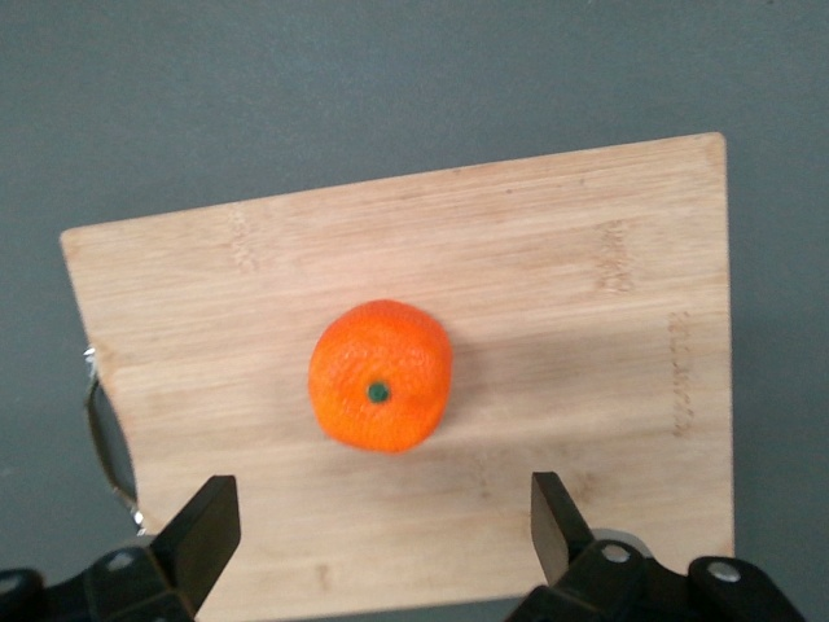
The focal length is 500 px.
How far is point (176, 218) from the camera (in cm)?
24.9
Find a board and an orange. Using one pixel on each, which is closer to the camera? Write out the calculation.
Board: at (571, 271), depth ≈ 25.0 cm
Orange: at (381, 362), depth ≈ 20.7 cm
Compare the depths: 20.7 < 25.0
Closer to the camera: orange
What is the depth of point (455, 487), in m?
0.275
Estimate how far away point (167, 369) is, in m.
0.264
